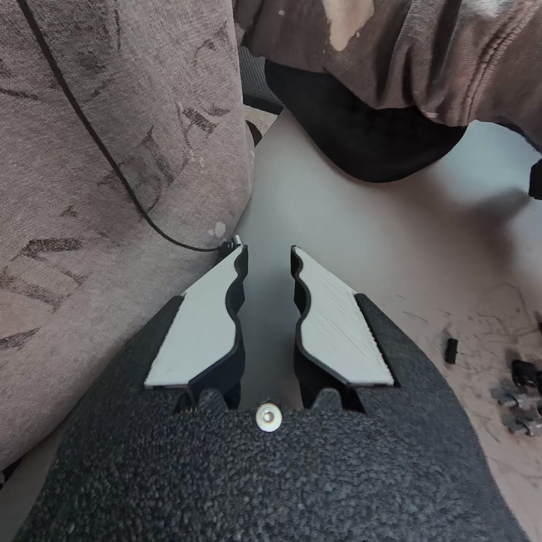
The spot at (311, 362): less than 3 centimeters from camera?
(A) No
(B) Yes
A
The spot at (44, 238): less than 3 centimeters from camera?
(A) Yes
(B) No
B
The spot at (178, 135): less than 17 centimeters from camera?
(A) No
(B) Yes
B
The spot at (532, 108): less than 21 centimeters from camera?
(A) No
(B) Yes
B
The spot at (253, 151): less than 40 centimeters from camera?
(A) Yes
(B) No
A
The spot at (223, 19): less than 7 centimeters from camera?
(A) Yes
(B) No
B
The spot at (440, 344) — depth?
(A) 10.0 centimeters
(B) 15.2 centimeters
B
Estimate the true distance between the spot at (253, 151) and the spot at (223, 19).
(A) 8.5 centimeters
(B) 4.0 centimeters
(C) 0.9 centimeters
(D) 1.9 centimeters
A
